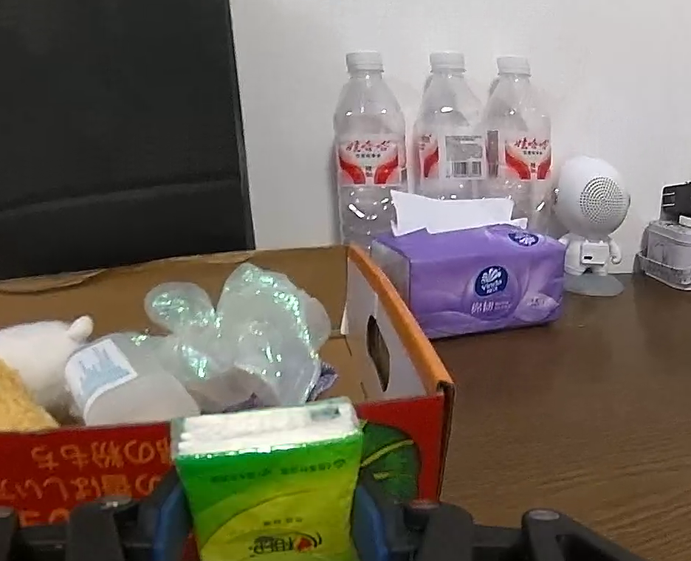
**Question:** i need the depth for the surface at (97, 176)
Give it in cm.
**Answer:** It's about 38.8 centimeters away.

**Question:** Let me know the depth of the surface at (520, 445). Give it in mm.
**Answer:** The depth is 271 millimeters.

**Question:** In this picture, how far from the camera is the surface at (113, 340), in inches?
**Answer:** It's 9.6 inches away.

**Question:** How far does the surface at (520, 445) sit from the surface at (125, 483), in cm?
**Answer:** My estimate is 19.8 centimeters.

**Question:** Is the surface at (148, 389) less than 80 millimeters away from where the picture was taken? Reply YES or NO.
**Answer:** NO

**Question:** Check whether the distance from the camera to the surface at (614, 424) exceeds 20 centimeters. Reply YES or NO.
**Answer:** YES

